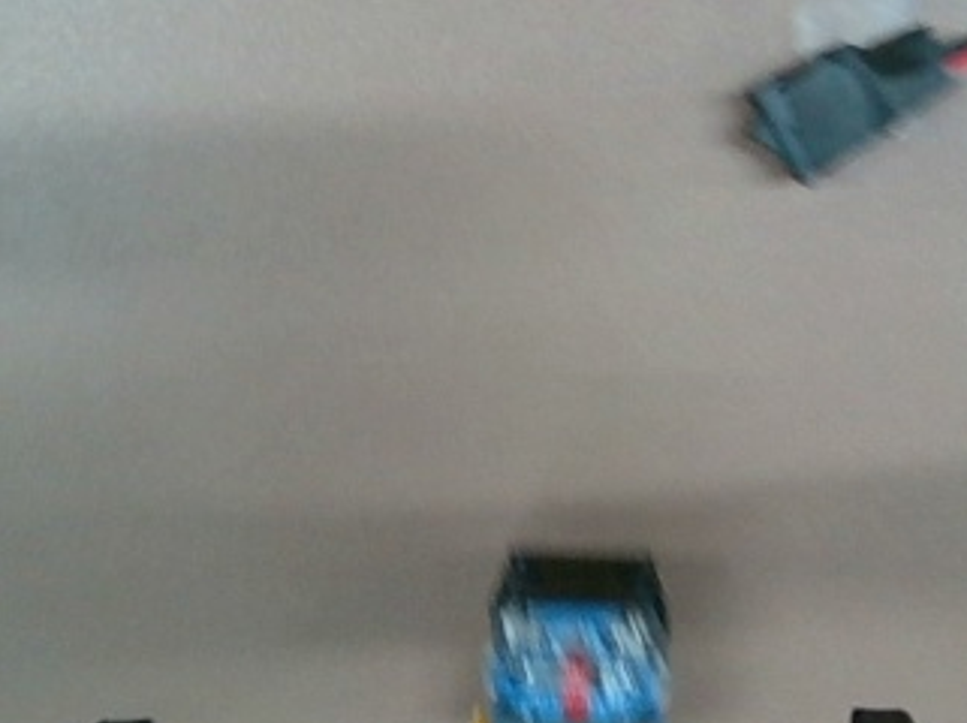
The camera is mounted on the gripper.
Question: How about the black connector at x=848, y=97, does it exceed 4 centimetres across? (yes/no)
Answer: No.

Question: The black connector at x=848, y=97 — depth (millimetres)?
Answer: Approximately 220 millimetres.

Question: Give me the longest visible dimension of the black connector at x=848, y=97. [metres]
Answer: Approximately 0.037 metres.

